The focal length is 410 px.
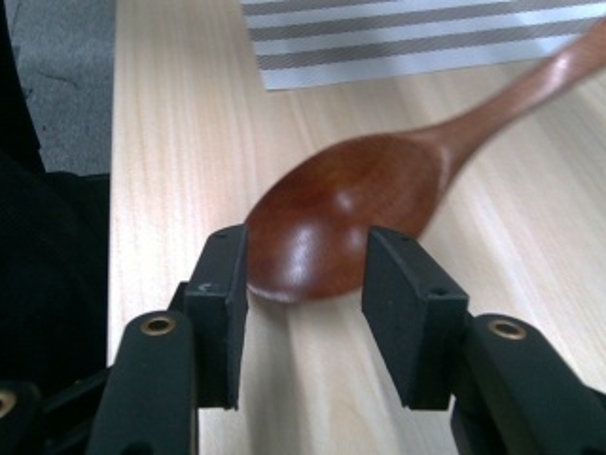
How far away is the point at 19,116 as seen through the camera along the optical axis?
347mm

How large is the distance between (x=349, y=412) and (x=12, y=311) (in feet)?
0.549

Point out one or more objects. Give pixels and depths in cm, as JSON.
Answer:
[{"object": "striped placemat", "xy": [434, 36], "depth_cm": 22.0}, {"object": "brown wooden spoon", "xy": [339, 215], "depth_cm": 12.0}]

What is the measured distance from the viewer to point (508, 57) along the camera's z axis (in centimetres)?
21.5

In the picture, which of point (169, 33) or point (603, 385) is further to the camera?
point (169, 33)

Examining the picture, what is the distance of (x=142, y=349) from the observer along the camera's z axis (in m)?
0.061

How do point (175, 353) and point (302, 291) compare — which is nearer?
point (175, 353)

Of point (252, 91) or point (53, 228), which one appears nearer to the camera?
point (252, 91)

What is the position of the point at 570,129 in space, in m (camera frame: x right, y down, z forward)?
(0.118, -0.043, 0.192)

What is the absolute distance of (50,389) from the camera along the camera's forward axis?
0.184 m

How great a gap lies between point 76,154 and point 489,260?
38.83 inches

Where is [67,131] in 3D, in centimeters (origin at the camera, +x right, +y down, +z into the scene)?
(-57.2, -23.3, 94.9)

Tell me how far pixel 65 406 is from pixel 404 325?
0.060 m

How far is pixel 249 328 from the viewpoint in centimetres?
13.3

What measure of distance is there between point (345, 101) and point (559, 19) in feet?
0.454

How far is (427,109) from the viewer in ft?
0.629

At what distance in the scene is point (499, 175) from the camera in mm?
175

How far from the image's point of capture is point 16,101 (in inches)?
13.32
